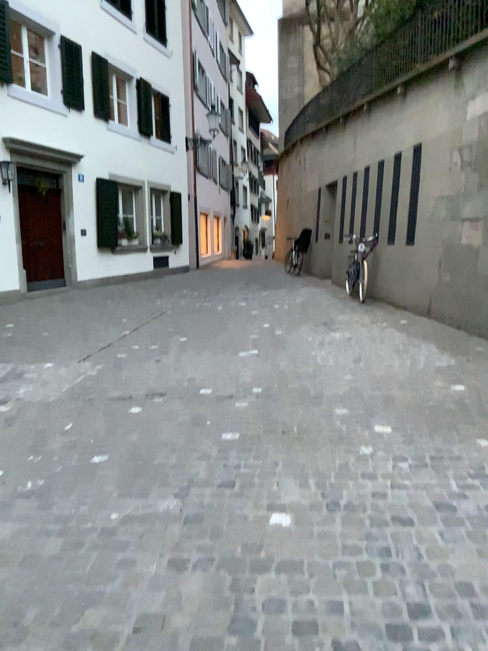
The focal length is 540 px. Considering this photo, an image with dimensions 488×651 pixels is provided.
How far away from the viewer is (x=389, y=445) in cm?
328

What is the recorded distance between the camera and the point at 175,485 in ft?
9.28

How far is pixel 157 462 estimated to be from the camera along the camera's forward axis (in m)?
3.13

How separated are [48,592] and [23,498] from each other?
888 mm

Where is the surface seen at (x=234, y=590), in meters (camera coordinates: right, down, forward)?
(-0.03, 0.99, 1.97)

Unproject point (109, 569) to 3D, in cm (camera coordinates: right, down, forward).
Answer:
(-53, 99, 212)

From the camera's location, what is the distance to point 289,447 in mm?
3293

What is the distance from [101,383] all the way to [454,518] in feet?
11.0

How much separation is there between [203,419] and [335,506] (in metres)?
1.50

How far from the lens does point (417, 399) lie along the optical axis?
413cm

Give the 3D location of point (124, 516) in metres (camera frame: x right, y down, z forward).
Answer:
(-0.56, 0.93, 2.54)

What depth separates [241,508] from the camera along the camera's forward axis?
2562mm

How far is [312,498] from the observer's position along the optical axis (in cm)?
264

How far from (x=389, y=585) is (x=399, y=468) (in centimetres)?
105

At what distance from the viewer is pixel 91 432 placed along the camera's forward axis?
12.2 feet

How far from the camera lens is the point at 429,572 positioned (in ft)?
6.69
